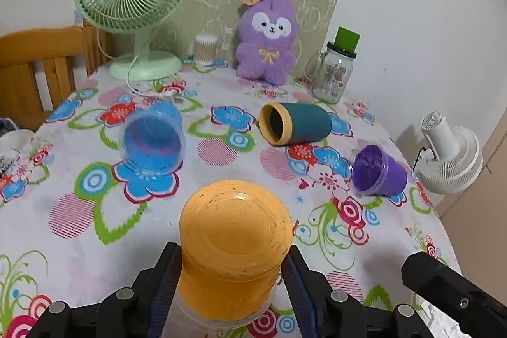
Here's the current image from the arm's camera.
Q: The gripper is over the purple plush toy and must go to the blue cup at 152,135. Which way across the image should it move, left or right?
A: left
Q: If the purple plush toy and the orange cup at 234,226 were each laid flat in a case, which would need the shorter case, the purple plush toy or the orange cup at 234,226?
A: the orange cup
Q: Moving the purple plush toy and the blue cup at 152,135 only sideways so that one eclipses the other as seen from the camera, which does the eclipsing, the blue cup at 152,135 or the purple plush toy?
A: the blue cup
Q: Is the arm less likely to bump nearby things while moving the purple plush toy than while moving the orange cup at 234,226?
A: no
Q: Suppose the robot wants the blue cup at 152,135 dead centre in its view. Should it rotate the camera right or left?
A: left
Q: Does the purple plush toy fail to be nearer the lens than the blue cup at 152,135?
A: yes
